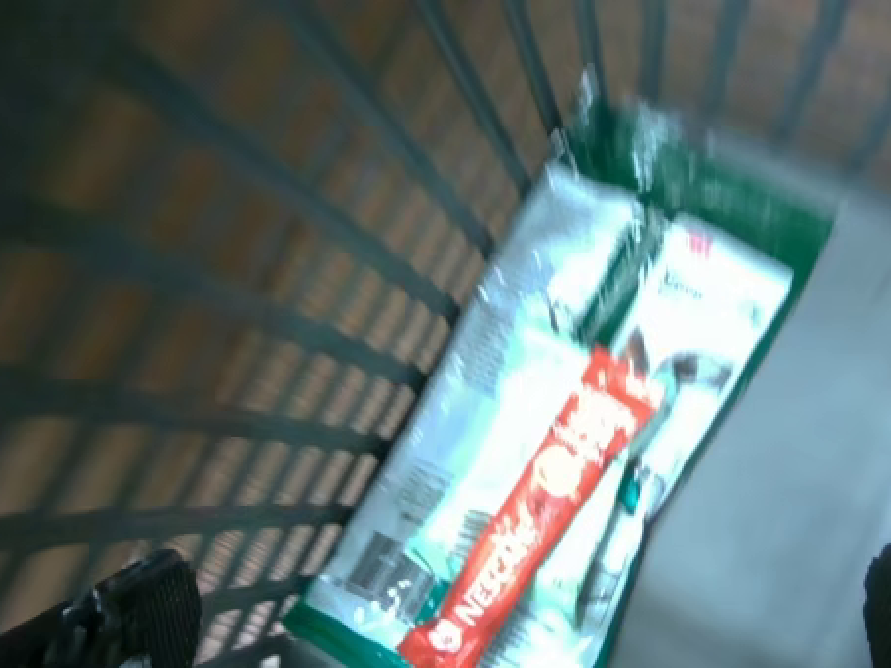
Where would you grab the orange-red plastic snack packet at (613, 406), its right or left side, to pull it out toward the nearest side edge of the image?
=> right
Mirror this picture across its horizontal midline: is the green packet at (625, 147) now right or left of centre?
=> right
To push the orange-red plastic snack packet at (613, 406) aside, should the gripper travel along the left or right part of the frame?
=> right
